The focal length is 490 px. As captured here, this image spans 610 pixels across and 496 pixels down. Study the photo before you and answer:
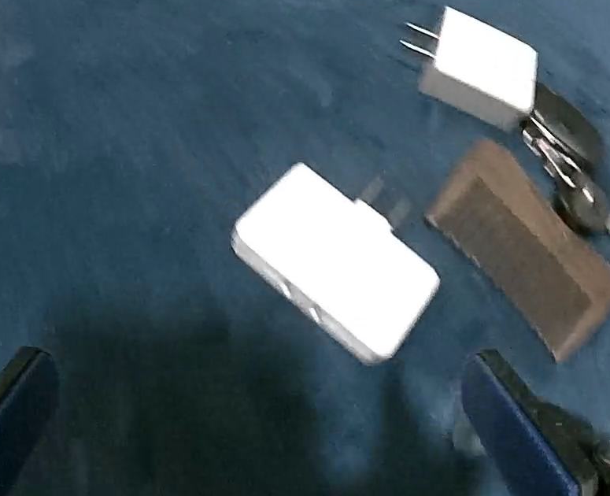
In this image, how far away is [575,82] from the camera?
233 mm

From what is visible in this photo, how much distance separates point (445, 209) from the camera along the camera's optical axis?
187mm

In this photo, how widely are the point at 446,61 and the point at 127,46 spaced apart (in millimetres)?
140

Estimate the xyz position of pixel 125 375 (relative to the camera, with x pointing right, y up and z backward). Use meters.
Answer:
(-0.059, -0.043, -0.150)

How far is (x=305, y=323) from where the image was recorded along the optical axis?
0.166 m

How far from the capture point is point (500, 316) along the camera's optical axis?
0.179m

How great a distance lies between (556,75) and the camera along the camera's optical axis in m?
0.232

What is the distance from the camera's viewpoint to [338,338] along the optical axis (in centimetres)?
16.4

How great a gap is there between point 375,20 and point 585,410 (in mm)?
204

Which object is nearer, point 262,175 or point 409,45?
point 262,175

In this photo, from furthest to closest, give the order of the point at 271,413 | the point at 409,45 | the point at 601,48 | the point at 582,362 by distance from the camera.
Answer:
the point at 601,48
the point at 409,45
the point at 582,362
the point at 271,413

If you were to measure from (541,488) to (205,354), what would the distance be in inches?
4.52

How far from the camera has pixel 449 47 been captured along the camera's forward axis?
0.190 meters

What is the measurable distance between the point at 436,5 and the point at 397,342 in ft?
0.600

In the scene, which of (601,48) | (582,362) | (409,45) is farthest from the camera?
(601,48)

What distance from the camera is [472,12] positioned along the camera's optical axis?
9.34 inches

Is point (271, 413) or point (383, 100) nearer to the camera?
point (271, 413)

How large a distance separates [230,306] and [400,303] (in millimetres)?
57

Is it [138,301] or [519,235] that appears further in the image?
[519,235]

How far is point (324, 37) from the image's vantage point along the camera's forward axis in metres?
0.211

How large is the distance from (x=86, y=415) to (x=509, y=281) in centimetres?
16.4

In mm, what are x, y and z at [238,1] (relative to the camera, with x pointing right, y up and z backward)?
(-31, 118, -211)

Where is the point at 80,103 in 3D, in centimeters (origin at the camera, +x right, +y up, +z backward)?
(-9.2, 5.9, -18.0)
